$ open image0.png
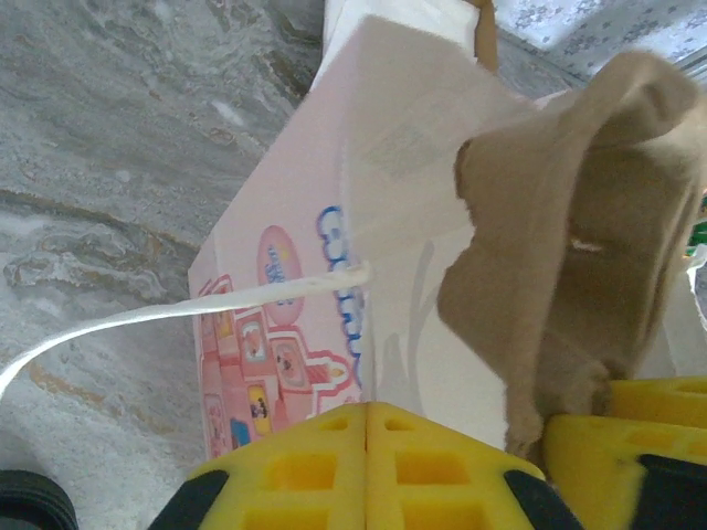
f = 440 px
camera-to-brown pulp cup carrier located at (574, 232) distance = 16.4 centimetres
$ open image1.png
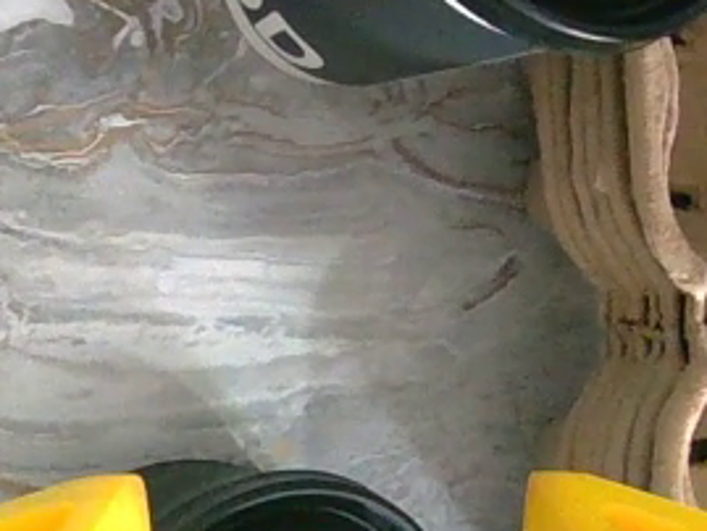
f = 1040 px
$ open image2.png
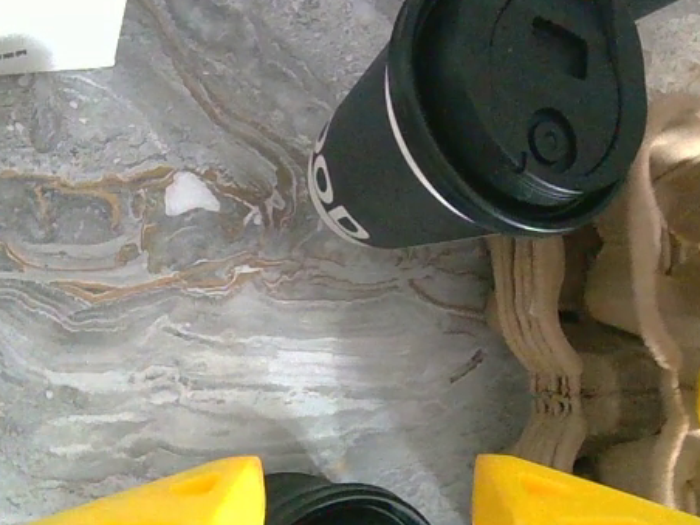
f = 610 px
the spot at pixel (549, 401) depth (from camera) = 25.8 centimetres
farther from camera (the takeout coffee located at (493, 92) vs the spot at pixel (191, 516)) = The takeout coffee located at (493, 92)
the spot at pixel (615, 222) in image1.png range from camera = 25.5 centimetres
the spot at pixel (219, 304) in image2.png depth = 24.4 centimetres
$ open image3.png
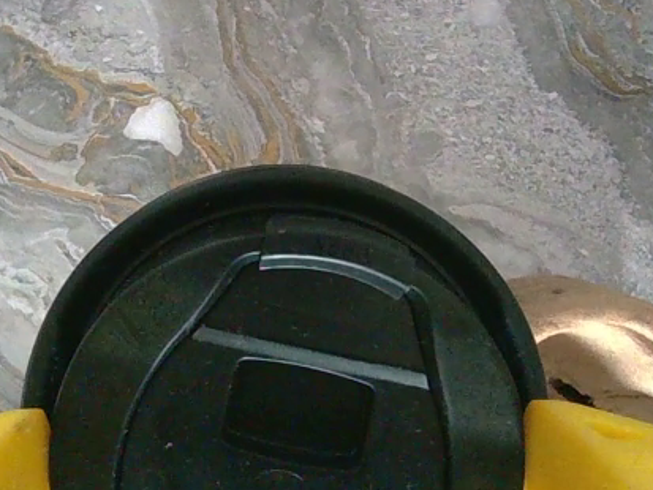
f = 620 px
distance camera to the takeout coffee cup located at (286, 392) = 9.0 centimetres
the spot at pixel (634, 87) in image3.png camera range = 23.3 centimetres
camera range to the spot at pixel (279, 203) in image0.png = 15.3 centimetres
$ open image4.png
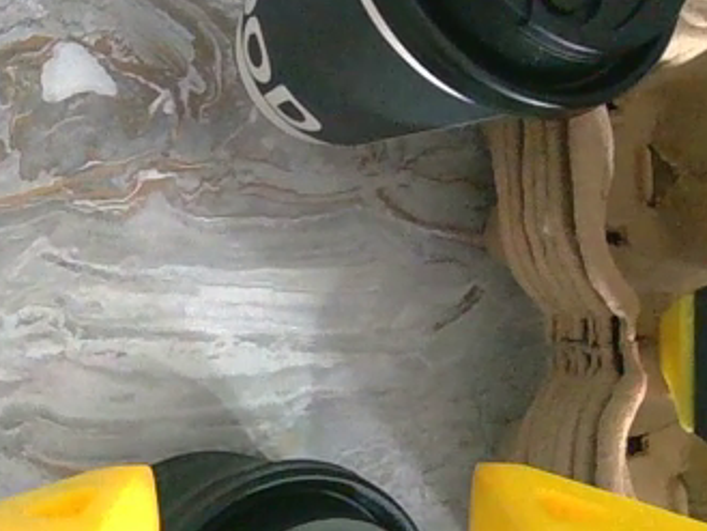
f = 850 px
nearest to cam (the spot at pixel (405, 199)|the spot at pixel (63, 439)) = The spot at pixel (63, 439)
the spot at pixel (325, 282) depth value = 27.3 centimetres
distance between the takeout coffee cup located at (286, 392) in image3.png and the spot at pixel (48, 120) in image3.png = 16.6 centimetres
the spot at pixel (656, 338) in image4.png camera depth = 25.6 centimetres
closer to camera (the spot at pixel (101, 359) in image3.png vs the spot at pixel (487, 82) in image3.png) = The spot at pixel (101, 359) in image3.png
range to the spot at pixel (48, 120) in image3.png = 21.1 centimetres
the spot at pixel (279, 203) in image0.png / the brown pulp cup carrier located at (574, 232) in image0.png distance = 11.1 centimetres
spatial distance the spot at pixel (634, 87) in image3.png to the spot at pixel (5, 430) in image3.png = 23.4 centimetres
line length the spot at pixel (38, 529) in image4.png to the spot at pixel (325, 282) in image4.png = 20.0 centimetres
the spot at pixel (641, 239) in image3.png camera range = 23.4 centimetres
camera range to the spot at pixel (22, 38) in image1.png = 23.9 centimetres
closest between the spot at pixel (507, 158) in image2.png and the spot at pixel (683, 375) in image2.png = The spot at pixel (507, 158) in image2.png
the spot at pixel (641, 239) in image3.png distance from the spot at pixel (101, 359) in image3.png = 20.9 centimetres
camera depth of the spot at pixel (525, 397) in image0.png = 11.4 centimetres
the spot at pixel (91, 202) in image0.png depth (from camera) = 33.5 centimetres
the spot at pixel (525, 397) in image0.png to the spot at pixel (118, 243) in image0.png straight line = 32.7 centimetres
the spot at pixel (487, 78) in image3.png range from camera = 22.7 centimetres
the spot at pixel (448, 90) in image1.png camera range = 29.3 centimetres
